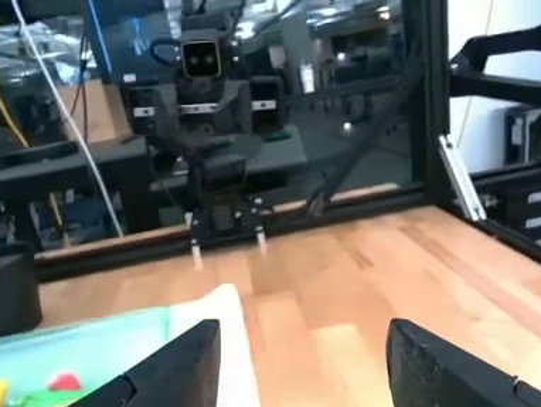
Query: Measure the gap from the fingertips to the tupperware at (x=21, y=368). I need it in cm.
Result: ~40.0 cm
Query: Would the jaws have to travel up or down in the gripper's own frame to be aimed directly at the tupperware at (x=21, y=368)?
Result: down
